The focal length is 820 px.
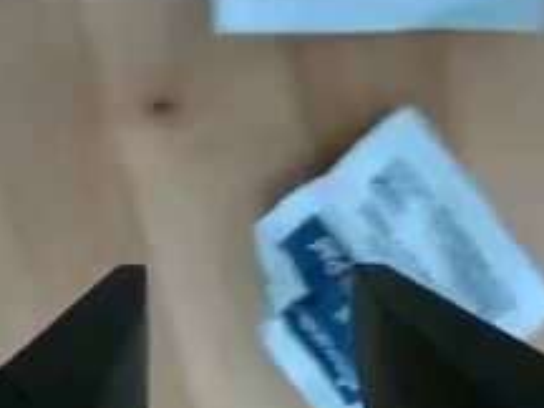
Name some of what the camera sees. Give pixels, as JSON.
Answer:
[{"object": "blue-printed packet", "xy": [411, 255]}]

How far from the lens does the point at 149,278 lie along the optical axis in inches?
6.15

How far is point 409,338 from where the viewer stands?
88 millimetres

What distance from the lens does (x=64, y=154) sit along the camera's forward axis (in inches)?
5.77

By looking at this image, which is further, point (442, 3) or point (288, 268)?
point (288, 268)

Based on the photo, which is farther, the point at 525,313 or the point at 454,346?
the point at 525,313

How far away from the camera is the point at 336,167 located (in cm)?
14.5

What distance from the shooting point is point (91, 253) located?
15.4 centimetres

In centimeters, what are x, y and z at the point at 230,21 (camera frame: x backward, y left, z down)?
(-13.3, 0.7, -3.0)

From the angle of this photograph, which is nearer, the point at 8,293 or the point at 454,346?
the point at 454,346

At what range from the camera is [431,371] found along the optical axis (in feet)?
0.272

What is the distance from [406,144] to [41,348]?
3.24 inches

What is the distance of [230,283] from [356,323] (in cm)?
5.2

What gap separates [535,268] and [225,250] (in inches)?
2.17

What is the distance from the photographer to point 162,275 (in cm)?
15.6

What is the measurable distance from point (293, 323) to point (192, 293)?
0.020 meters

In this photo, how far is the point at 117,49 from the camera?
0.454 ft

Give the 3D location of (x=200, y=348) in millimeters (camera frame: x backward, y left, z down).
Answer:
(-162, 14, 28)
